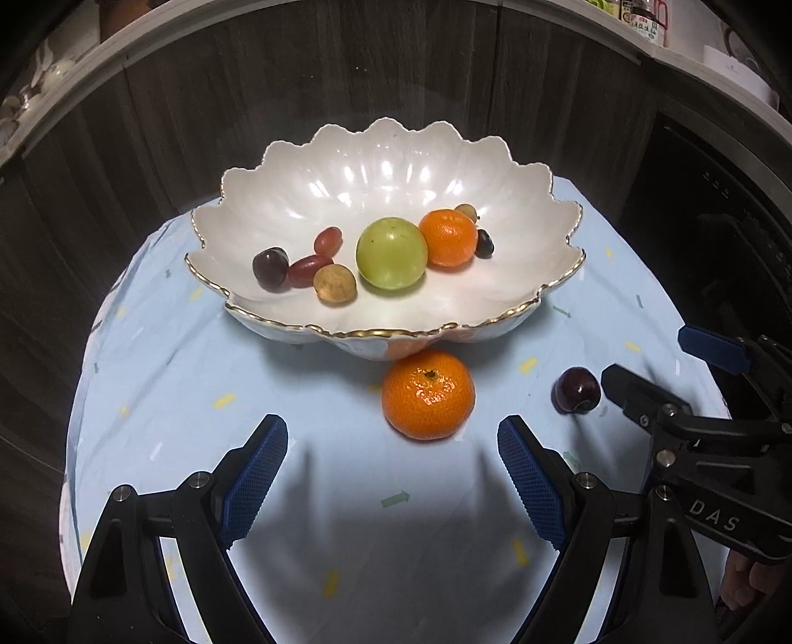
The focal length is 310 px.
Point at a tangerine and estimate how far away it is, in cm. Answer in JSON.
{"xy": [427, 388], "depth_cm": 14.0}
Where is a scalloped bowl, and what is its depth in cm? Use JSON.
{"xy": [345, 180], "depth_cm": 28.1}
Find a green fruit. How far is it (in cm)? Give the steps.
Pixel: (391, 253)
Edge pixels: (391, 217), (391, 289)
Span in the image = 289 - 217 = 72 px
Real span ≈ 4.7 cm
Distance = focal length · real span / span in the image = 310 · 4.7 / 72 = 20.2 cm
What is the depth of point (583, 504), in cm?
6.1
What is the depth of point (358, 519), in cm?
13.3
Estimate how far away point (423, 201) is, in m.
0.282
